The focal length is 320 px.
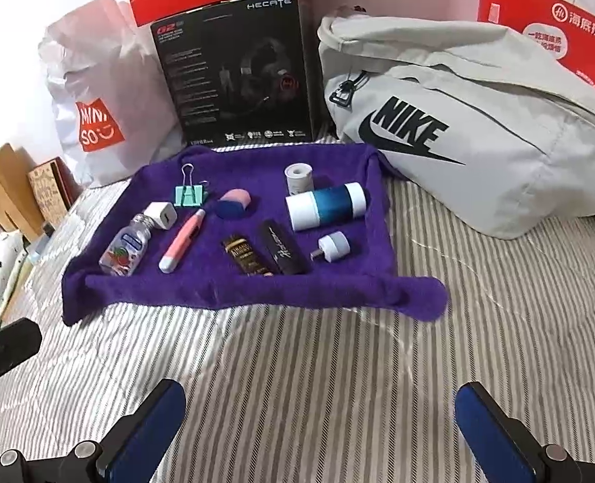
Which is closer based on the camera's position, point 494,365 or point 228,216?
point 494,365

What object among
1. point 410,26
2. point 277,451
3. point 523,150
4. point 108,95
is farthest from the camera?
point 108,95

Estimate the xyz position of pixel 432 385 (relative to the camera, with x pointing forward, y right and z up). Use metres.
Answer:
(0.202, 0.101, -0.105)

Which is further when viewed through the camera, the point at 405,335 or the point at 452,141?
the point at 452,141

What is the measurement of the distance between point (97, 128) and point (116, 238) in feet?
0.659

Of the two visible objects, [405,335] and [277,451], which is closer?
[277,451]

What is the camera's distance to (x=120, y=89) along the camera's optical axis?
0.359 meters

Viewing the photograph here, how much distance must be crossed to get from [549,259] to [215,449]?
37.0 centimetres

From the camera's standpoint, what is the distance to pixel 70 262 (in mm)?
296

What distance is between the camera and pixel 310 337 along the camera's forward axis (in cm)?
24.6

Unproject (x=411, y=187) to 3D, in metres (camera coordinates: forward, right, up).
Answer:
(0.360, 0.135, 0.068)

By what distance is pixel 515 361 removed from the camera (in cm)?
19.9

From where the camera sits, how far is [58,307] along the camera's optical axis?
12.49 inches

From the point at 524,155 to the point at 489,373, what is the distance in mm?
186

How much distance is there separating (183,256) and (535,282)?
0.365 m

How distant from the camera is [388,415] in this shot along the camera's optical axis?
0.631ft

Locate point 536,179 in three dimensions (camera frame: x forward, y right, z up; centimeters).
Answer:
(21.6, 20.3, 6.3)

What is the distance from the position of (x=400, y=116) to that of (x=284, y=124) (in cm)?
18.8

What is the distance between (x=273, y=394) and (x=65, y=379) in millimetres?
234

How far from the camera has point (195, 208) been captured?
0.378 metres

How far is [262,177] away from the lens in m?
0.399

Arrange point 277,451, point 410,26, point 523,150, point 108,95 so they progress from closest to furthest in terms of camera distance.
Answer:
point 277,451 < point 523,150 < point 410,26 < point 108,95

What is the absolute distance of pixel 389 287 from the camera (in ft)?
0.746
